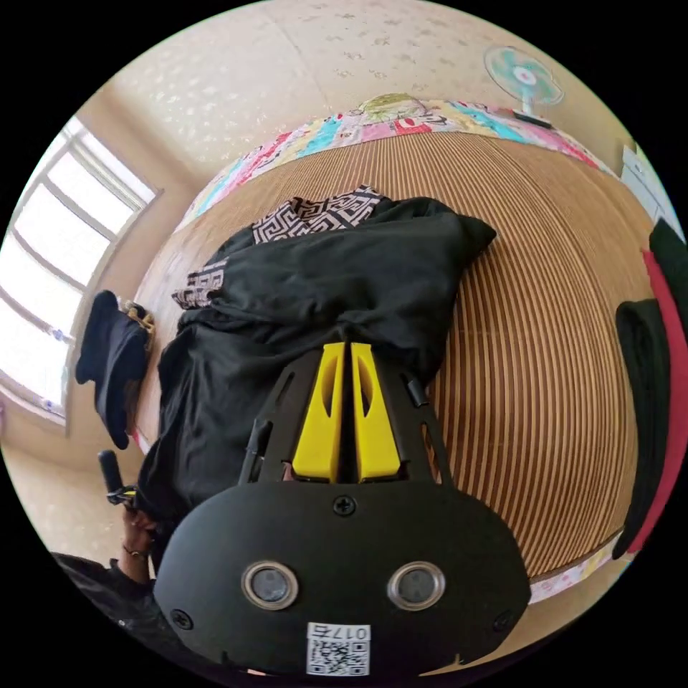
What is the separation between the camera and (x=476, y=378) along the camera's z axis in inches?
6.59

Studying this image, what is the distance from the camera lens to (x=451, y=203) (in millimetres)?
243

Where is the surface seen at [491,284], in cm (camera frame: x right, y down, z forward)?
(17.3, -7.9, 18.7)

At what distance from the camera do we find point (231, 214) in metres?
0.511

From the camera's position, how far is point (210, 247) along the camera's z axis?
0.475 m

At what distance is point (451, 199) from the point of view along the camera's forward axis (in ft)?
0.806

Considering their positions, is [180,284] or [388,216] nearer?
[388,216]

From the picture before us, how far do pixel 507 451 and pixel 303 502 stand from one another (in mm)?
196

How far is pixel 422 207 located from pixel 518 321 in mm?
199

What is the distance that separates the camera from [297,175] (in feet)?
1.475

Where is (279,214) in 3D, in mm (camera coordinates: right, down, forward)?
(-127, -278, 334)

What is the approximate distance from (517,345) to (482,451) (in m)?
0.113

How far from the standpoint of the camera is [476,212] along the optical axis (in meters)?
0.222

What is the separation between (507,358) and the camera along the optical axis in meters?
0.161

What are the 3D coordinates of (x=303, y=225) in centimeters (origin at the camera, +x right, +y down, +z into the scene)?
(-7.1, -23.0, 31.3)

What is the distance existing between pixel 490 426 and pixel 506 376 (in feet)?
0.170

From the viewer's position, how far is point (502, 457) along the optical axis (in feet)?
0.443

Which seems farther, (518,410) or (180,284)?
(180,284)

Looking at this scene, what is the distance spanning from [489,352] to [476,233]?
0.443 feet

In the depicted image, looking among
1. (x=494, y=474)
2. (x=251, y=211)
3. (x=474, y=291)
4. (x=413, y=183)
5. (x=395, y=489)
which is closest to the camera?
(x=395, y=489)

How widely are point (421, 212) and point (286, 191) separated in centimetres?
40.8

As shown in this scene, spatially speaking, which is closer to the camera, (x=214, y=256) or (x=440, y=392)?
(x=440, y=392)

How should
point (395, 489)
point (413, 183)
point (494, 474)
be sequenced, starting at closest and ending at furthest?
point (395, 489)
point (494, 474)
point (413, 183)
